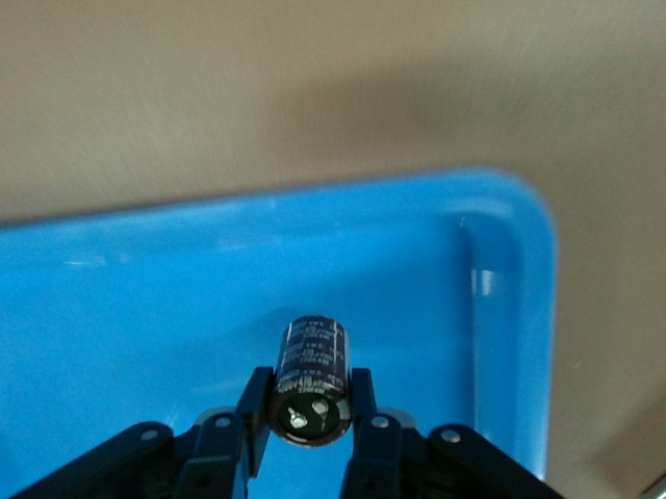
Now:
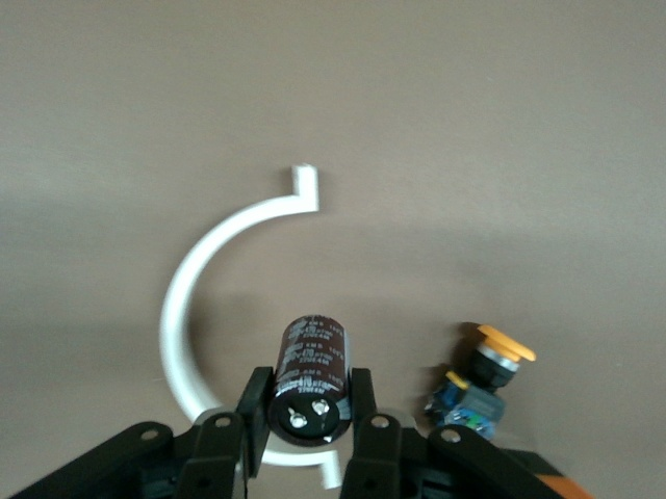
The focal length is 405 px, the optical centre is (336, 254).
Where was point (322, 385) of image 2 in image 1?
moved
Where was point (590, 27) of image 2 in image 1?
out of view
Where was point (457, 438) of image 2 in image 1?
on the gripper
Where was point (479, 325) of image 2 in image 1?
out of view
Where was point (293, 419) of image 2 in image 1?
moved
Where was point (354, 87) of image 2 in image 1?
out of view
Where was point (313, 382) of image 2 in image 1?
moved
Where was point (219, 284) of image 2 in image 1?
out of view
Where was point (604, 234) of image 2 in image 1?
out of view
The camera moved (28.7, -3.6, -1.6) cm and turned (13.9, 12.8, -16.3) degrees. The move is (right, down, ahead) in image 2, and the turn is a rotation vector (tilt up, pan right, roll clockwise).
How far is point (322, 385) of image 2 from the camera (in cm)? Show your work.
Same point in image 1: it moved, so can't triangulate
Estimated depth ≈ 13.2 cm
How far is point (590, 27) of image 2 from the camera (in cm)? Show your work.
Same point in image 1: out of view, so can't triangulate
Estimated depth ≈ 27.2 cm
